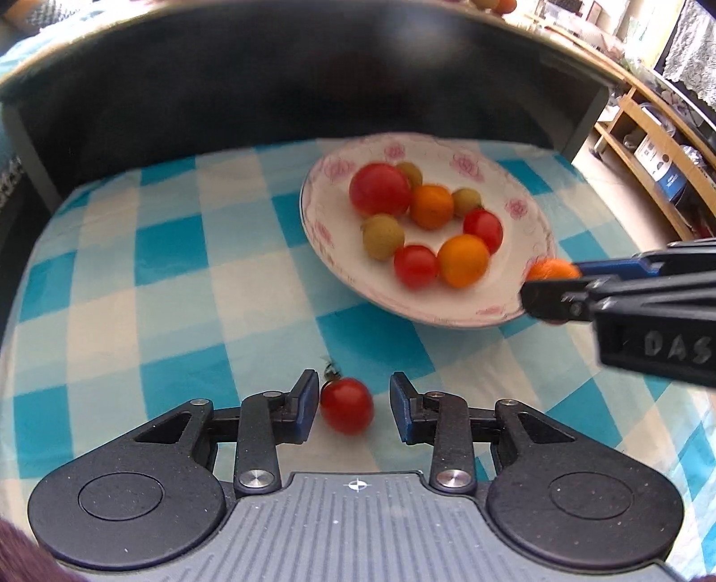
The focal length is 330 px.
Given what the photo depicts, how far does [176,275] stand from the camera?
0.638 feet

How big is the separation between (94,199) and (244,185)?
0.144m

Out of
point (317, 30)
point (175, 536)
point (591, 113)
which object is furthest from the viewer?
point (591, 113)

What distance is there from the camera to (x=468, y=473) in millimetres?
61

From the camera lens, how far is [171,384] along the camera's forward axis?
159mm

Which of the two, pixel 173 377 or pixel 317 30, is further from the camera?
pixel 317 30

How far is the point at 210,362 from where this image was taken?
17.0 cm

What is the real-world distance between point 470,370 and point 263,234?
16.2 centimetres

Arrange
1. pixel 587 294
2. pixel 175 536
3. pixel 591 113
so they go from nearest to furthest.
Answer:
1. pixel 175 536
2. pixel 587 294
3. pixel 591 113

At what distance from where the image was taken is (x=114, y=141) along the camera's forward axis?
0.683 ft

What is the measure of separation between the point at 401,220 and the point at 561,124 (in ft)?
0.905

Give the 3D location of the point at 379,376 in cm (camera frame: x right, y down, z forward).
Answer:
(1.2, 4.1, 18.1)

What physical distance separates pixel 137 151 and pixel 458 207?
276 millimetres

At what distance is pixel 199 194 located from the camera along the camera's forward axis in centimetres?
23.4

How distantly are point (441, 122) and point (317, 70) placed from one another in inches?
5.29

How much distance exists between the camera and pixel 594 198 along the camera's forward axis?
0.292 metres

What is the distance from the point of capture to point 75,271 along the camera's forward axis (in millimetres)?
180

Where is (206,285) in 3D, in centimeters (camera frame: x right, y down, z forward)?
(-9.5, -1.0, 19.4)

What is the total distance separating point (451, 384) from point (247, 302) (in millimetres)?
130

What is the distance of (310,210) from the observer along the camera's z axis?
0.199 m

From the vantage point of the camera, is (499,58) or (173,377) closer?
(173,377)

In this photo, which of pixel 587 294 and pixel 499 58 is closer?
pixel 587 294

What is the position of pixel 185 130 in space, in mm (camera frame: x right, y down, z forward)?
(-146, -146, 230)
